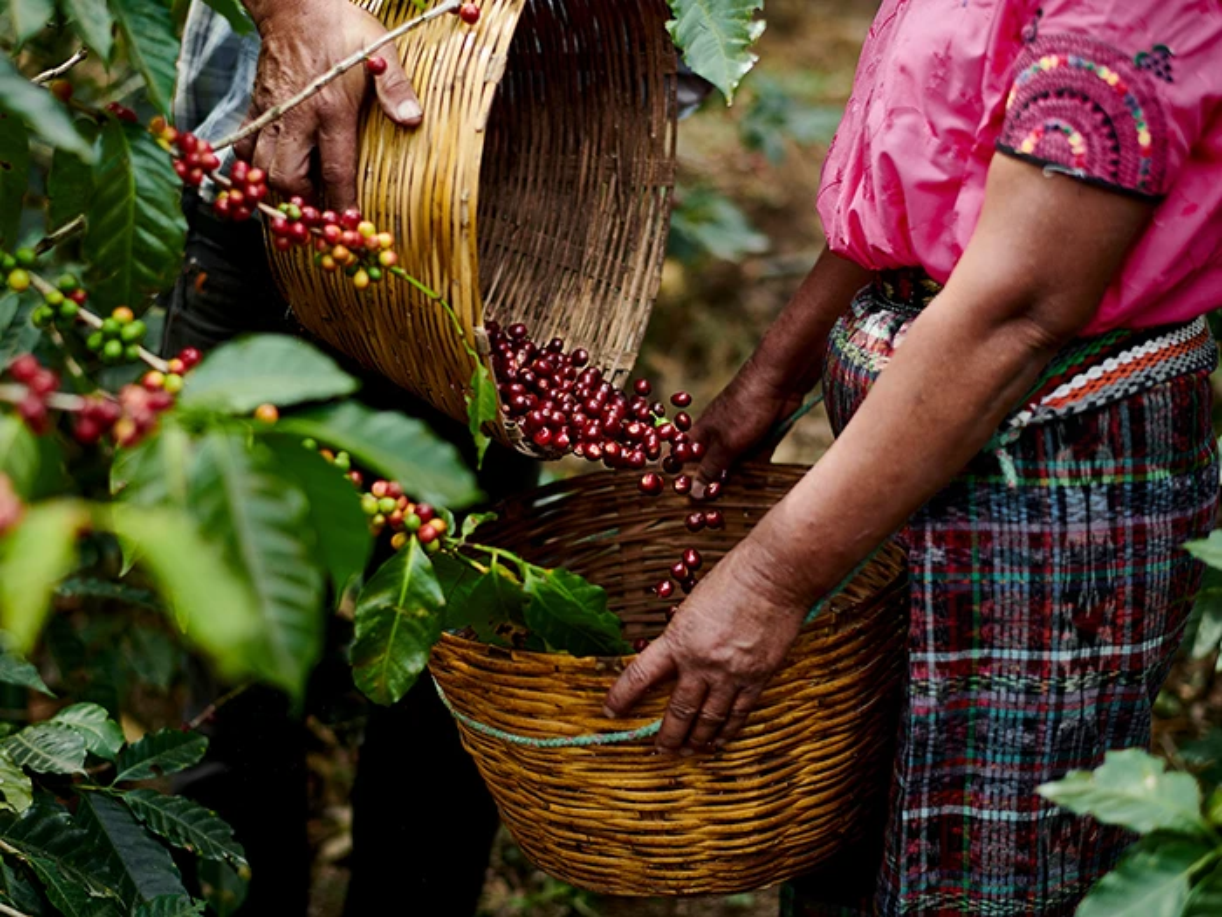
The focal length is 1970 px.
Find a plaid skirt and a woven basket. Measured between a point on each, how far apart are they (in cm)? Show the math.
Plaid skirt: at (1029, 640), depth ≈ 164.1 cm
Woven basket: at (624, 776), depth ≈ 169.3 cm
Offset in the image plane ≈ 35.8 cm
Depth offset = 169.3 - 164.1 = 5.2 cm
Total distance = sqrt(offset in the image plane^2 + depth offset^2) = sqrt(35.8^2 + 5.2^2) = 36.2 cm
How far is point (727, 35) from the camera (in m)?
1.67
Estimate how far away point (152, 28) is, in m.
1.39
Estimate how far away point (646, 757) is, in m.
1.69
